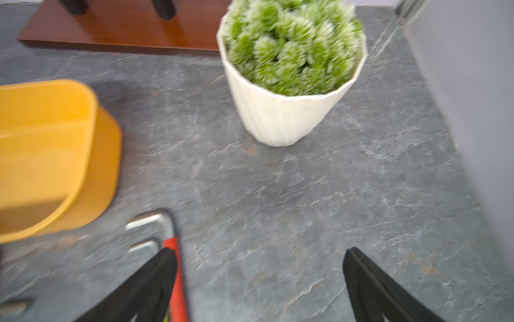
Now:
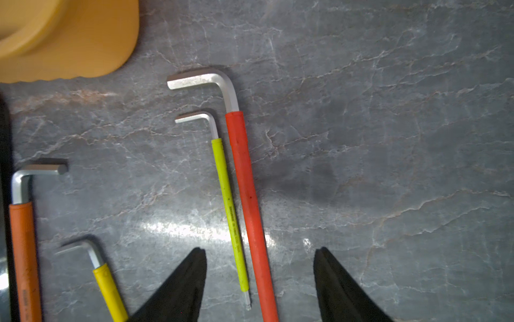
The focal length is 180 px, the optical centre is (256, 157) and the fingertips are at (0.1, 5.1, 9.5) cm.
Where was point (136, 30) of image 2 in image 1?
[112, 195]
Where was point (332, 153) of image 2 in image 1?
[240, 256]
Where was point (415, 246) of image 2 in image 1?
out of view
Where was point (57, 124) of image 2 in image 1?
[35, 267]
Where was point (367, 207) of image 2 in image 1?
[272, 298]
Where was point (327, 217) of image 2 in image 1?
[242, 313]
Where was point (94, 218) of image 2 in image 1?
out of view
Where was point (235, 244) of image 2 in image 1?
out of view
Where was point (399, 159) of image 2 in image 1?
[287, 253]
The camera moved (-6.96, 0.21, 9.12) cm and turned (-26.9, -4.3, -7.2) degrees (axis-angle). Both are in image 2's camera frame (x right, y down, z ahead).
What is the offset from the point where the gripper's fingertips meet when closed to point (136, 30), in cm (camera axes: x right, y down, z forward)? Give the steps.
Match in image 1: (112, 195)
Lens distortion: small, but non-square pixels can throw off triangulation
Depth by eye ≈ 13.3 cm
Right of the camera ≈ -8.9 cm
Down from the camera ≈ -8.7 cm
Offset = (right, down, depth) - fingertips = (-8.9, -8.7, 13.3) - (0.1, 5.1, 9.5) = (-9.0, -13.8, 3.8) cm
Between the fingers? no
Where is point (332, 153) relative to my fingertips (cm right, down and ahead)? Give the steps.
Match in image 1: (240, 256)
Lens distortion: small
With the camera's turn undone = (240, 256) rotated by (26.9, 4.3, 7.2) degrees = (249, 161)
Parallax in x = 249 - 332 = -83 px
Pixels from centre = 249 - 256 = -7 px
Depth = (focal length · move right - pixels from centre · move ahead) / parallax = (180 · (-6.96) - (-7) · 9.12) / (-83) = (-1252.8 - (-63.84)) / (-83) = -1188.96 / (-83) = 14.3 cm
Right of the camera = (x - centre x) · depth / focal length = (332 - 256) · 14.3 / 180 = 6.0 cm
Down from the camera = (y - centre y) · depth / focal length = (153 - 157) · 14.3 / 180 = -0.3 cm
Offset = (right, down, depth) - fingertips = (6.0, -0.3, 14.3) - (0.1, 5.1, 9.5) = (5.9, -5.4, 4.8) cm
Between the fingers? no
